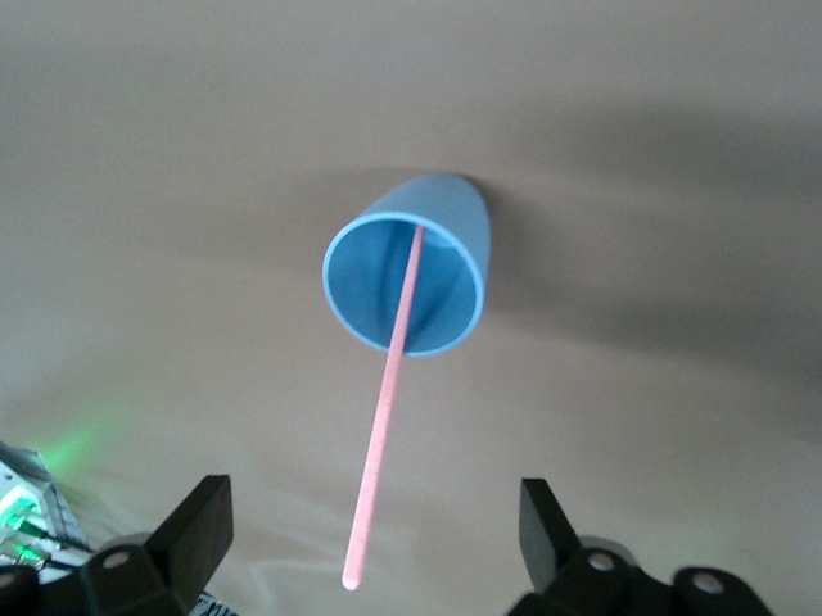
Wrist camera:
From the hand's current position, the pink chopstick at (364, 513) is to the left.
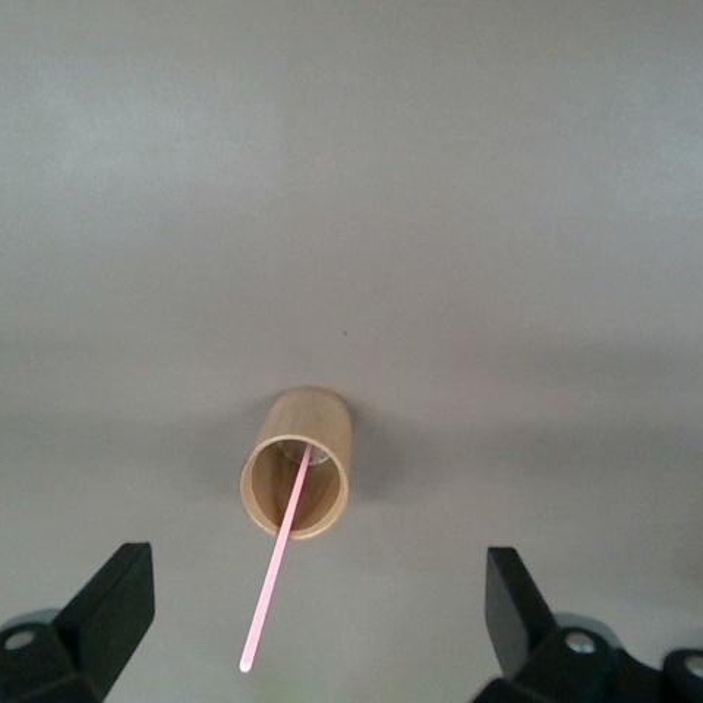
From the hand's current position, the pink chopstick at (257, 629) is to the left.
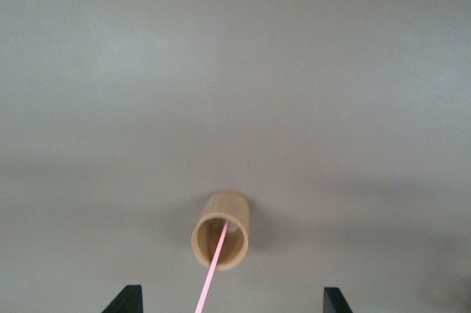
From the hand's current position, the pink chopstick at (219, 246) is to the left.
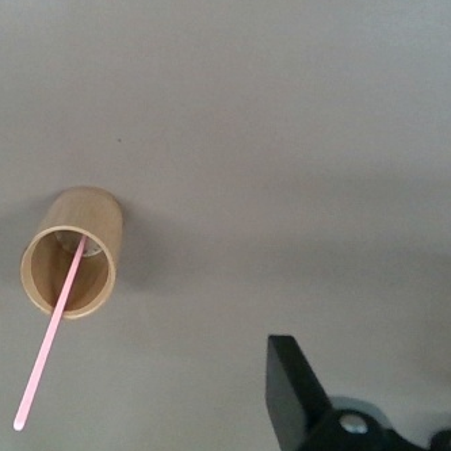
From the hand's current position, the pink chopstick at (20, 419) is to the left.
